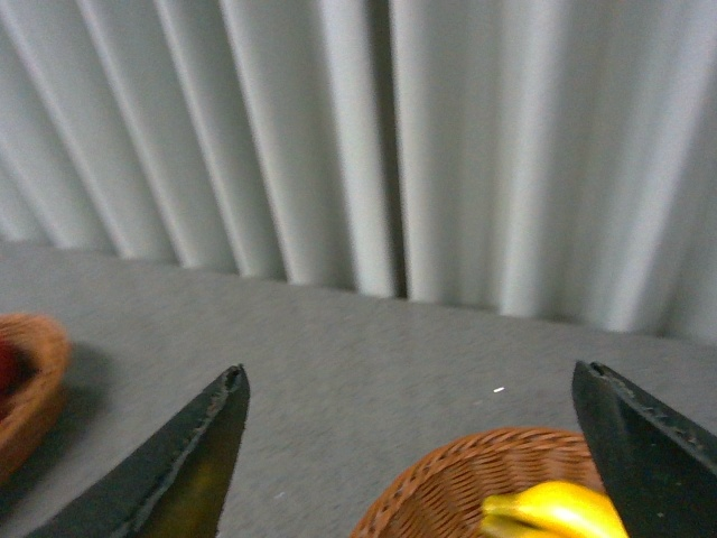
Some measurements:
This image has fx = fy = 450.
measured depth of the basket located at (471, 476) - 315 millimeters
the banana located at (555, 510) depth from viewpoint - 295 millimeters
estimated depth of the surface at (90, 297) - 668 millimeters
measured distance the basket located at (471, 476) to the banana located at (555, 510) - 57 millimeters
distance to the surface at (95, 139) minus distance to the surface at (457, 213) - 103 millimeters
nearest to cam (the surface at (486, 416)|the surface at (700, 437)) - the surface at (700, 437)
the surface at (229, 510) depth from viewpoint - 369 millimeters
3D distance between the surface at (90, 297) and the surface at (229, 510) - 452 millimeters
